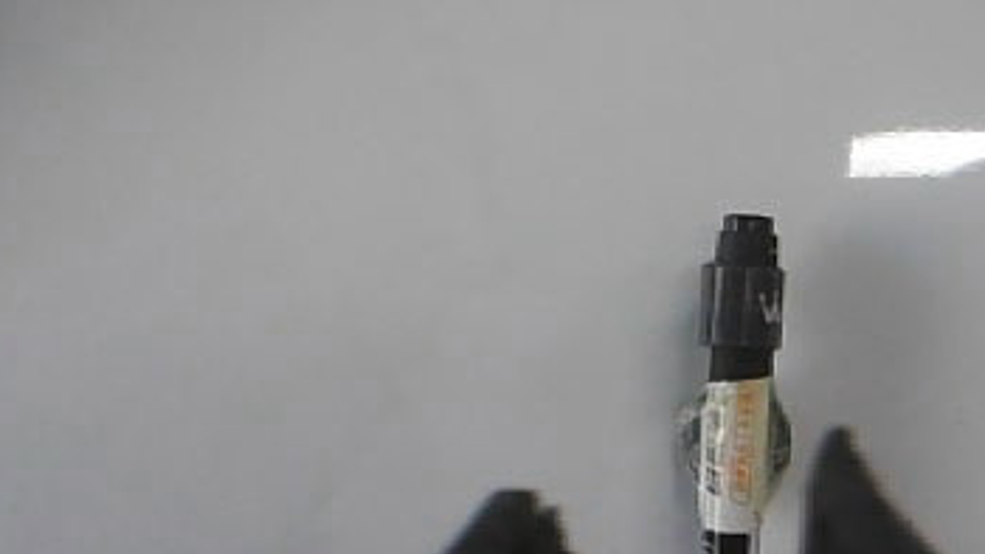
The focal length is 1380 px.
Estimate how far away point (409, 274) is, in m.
0.38
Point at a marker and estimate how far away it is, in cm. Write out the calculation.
Position in the image: (738, 285)
Endpoints: (698, 485), (768, 487)
Size in pixels = sqrt((768 - 698)^2 + (487 - 485)^2) = 70 px
Actual size: about 1.8 cm
Distance from the camera = focal length * actual size / size in pixels = 1380 * 1.8 / 70 = 35.5 cm
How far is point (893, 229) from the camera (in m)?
0.37
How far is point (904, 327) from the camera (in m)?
0.37
